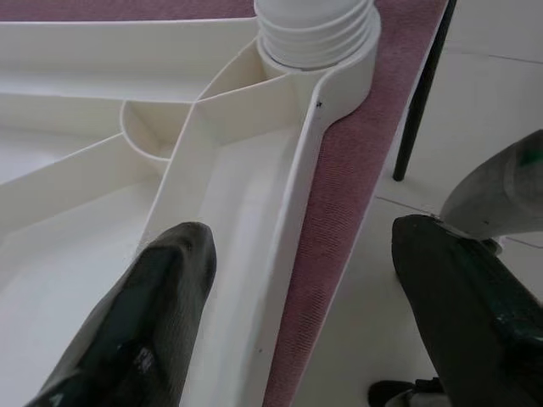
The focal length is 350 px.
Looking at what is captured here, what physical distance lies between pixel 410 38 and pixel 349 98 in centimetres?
7.1

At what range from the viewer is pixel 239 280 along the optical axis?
0.18 meters

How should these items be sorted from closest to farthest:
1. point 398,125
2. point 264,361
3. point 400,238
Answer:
point 400,238 → point 264,361 → point 398,125

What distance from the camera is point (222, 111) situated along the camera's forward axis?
0.664 ft

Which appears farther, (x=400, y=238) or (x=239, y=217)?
(x=239, y=217)

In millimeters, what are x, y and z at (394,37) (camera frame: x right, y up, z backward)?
(80, 111, -229)

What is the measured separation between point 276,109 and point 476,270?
158 millimetres

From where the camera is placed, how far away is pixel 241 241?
0.617 feet

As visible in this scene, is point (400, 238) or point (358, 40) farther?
point (358, 40)

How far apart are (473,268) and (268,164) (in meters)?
0.15

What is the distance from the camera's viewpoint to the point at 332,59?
0.18 m

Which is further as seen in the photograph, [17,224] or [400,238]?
[17,224]

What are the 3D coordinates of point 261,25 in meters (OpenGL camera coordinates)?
(-0.007, 0.095, -0.184)

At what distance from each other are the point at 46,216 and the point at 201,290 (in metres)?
0.19

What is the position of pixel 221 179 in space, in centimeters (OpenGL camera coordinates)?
(-3.2, 1.4, -20.9)

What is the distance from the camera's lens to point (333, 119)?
20.5cm

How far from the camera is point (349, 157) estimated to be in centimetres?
19.8

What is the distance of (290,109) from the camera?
0.20m

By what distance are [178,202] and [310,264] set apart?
3.01 inches

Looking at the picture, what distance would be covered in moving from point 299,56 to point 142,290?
0.15 metres

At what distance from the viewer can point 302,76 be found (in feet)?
0.61

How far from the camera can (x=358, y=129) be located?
0.671 ft

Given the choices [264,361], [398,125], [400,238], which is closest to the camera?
[400,238]
